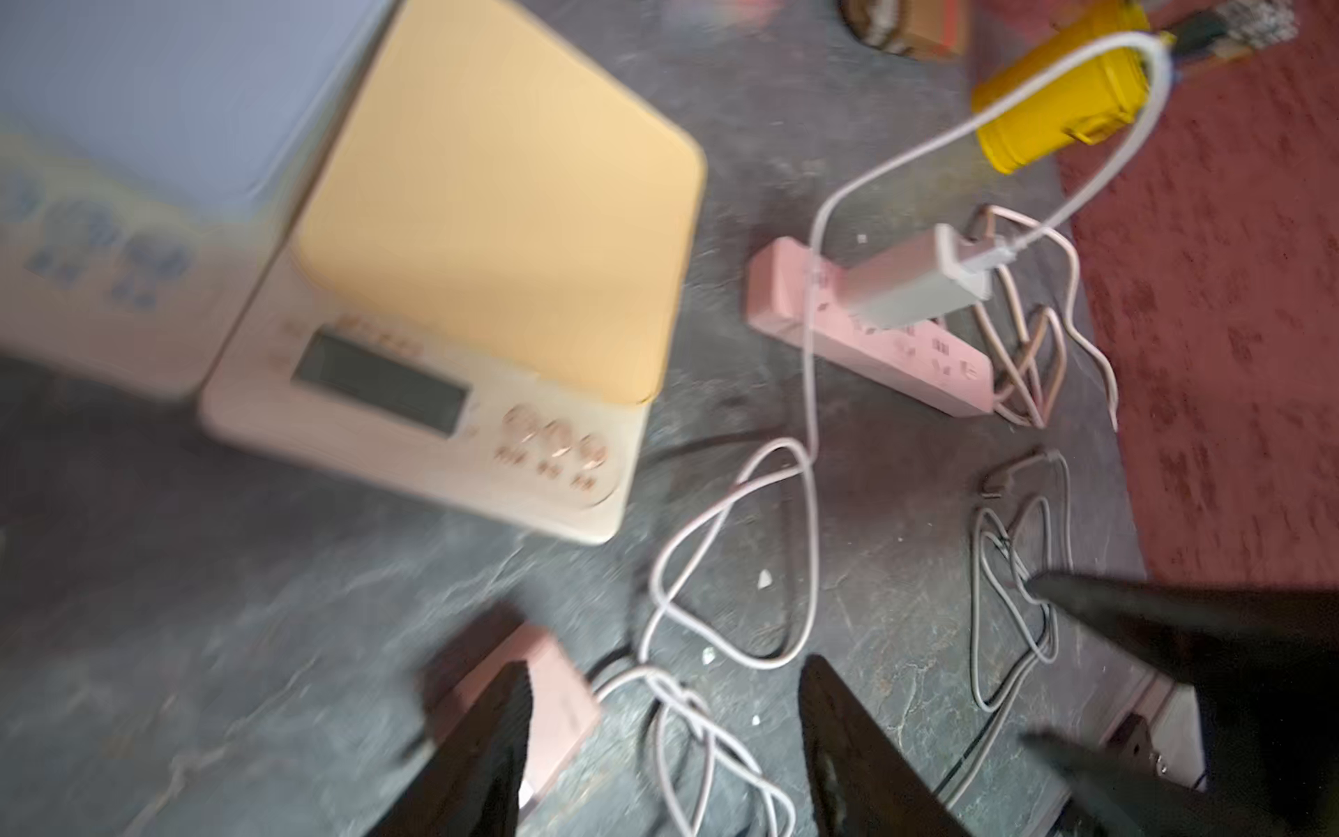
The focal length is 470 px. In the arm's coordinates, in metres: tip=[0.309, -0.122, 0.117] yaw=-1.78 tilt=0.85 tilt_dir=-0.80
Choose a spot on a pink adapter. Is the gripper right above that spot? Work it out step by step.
Pink adapter: pixel (558, 695)
Where the gripper would land: (520, 603)
Gap right in the picture ≈ 0.008 m
Gap up in the picture ≈ -0.026 m
Picture right, in the arm's axes = (cos(yaw), sin(yaw)) = (cos(-1.78), sin(-1.78)) = (-0.208, -0.978)
Picture up, in the arm's axes = (-sin(yaw), cos(yaw)) = (0.978, -0.208)
Move = gap right × picture right + gap up × picture up = 0.008 × (-0.208, -0.978) + (-0.026) × (0.978, -0.208) = (-0.027, -0.002) m
New position = tip + move = (0.309, -0.122) + (-0.027, -0.002) = (0.282, -0.124) m
Length of the move = √((-0.027)² + (-0.002)²) = 0.027 m
Lined up (within 0.02 m)? 0.027 ≥ 0.02, so no
